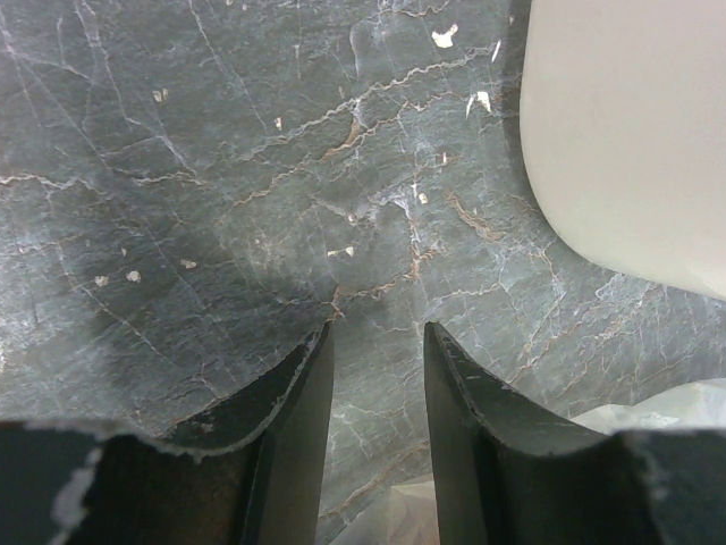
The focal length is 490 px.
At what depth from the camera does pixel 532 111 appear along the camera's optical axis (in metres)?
0.16

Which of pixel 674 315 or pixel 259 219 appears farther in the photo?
pixel 674 315

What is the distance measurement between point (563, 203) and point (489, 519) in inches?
5.07

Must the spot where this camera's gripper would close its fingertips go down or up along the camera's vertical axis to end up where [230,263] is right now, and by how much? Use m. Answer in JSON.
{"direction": "up", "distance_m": 0.021}

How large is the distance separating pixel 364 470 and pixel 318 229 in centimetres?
8.5

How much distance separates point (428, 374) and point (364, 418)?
0.147 ft

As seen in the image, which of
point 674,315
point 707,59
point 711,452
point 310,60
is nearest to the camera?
point 711,452

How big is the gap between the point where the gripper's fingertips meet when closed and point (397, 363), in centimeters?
2.4

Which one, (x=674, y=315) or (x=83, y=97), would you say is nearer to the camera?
(x=83, y=97)

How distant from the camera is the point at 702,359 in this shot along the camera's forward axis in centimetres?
27.3

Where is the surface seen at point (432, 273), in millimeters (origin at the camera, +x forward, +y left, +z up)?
(170, -24, 0)

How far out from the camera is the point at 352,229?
15.2 cm

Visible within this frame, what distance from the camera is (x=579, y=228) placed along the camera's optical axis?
0.17 m

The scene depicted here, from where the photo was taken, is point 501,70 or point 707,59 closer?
point 707,59

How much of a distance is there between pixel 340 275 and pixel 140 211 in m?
0.06

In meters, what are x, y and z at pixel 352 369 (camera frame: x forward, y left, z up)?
(0.160, 0.003, -0.032)

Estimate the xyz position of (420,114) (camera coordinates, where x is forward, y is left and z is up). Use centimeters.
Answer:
(15.8, -1.9, 5.1)

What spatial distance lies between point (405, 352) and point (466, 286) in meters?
0.03

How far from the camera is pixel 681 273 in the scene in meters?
0.14

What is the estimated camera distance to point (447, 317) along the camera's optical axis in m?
0.18

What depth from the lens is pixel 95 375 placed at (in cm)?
12.4

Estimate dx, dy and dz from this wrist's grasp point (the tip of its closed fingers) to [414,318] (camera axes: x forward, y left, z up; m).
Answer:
(0.020, -0.013, 0.003)

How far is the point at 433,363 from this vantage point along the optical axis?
0.12 metres

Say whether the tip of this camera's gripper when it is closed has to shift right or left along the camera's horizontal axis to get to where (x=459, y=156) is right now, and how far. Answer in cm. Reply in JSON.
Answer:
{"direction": "right", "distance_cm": 2.9}

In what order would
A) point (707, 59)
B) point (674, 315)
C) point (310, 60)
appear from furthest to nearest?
point (674, 315), point (310, 60), point (707, 59)

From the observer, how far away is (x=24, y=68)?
109 millimetres

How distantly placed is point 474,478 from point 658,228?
0.11m
